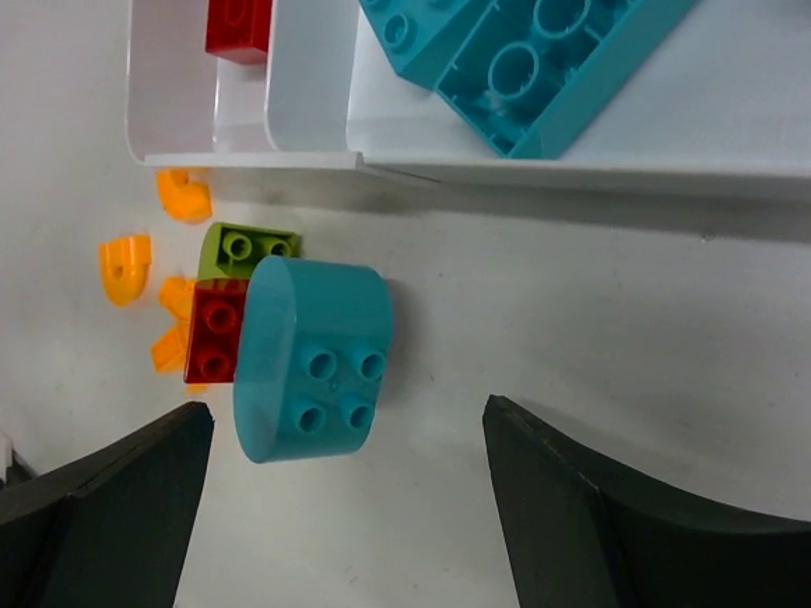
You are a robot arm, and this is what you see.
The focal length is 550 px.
The green brick at (249, 249) is out of line with the gripper, and to fix that it must be moved in the image to the right.
In order to be centred horizontally, the red brick at (217, 329) would have to be shifted to the right.
In the camera's frame, moving the red brick at (217, 329) to where the rounded teal brick at (315, 364) is takes 1.3 inches right, 0.4 inches down and 0.8 inches back.
Sliding the rounded teal brick at (315, 364) over to the green brick at (249, 249) would move it in the image in this vertical direction: up.
